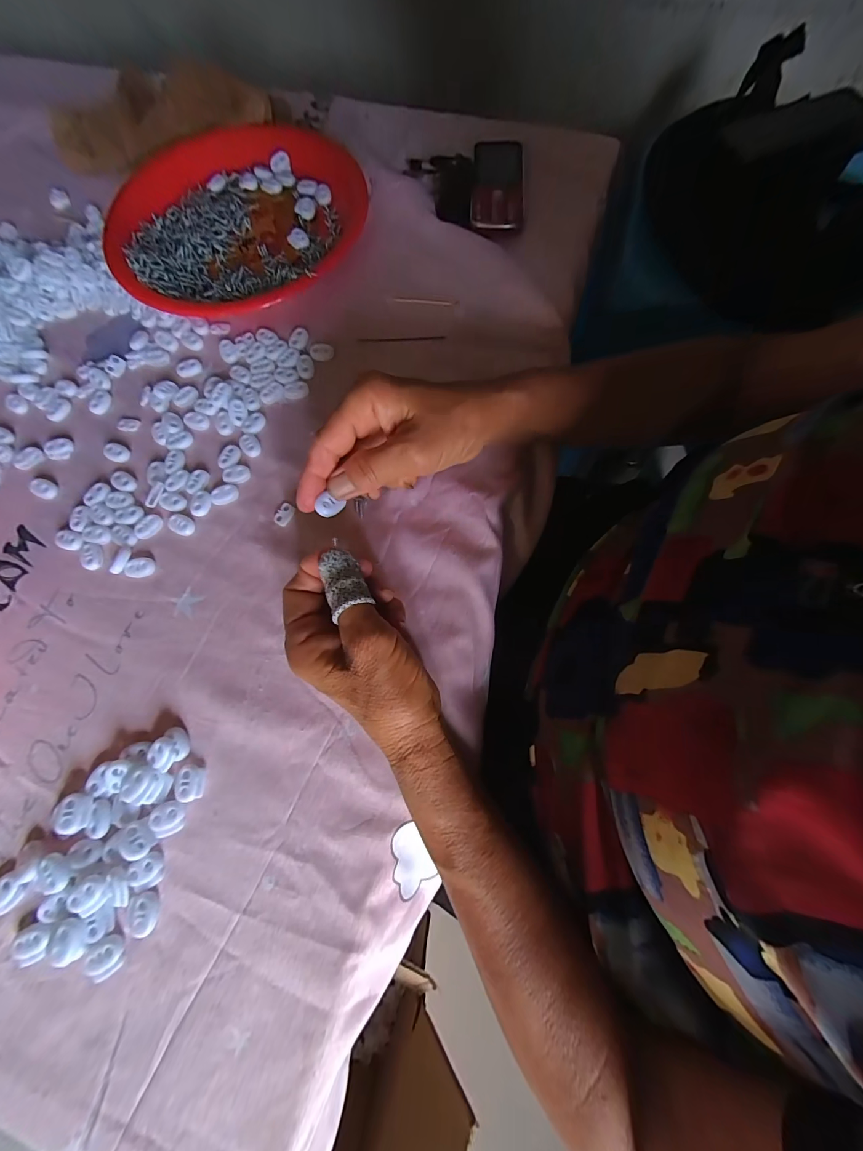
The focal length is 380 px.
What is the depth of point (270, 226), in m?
0.367
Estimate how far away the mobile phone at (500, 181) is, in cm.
38.3
